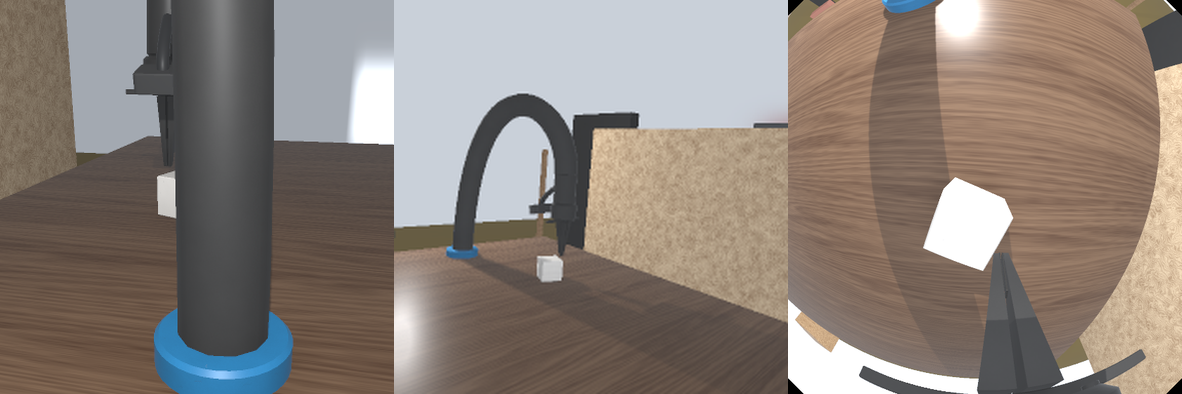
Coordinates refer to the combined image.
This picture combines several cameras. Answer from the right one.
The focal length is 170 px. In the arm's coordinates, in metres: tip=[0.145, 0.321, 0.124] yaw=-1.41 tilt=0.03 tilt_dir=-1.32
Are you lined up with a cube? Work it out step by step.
Cube: at (968, 224)
Spot straight below the gripper: (995, 222)
Error right in the picture ≈ -0.023 m
Error up in the picture ≈ 0.022 m
Picture right, in the arm's axes = (cos(yaw), sin(yaw)) = (cos(-1.41), sin(-1.41)) = (0.160, -0.987)
Picture up, in the arm's axes = (-sin(yaw), cos(yaw)) = (0.987, 0.160)
Move = error right × picture right + error up × picture up = -0.023 × (0.160, -0.987) + 0.022 × (0.987, 0.160) = (0.018, 0.026) m
New position = tip + move = (0.145, 0.321) + (0.018, 0.026) = (0.163, 0.347) m
Distance to move = √(0.018² + 0.026²) = 0.032 m
Lined up (within 0.02 m)? 0.032 ≥ 0.02, so no
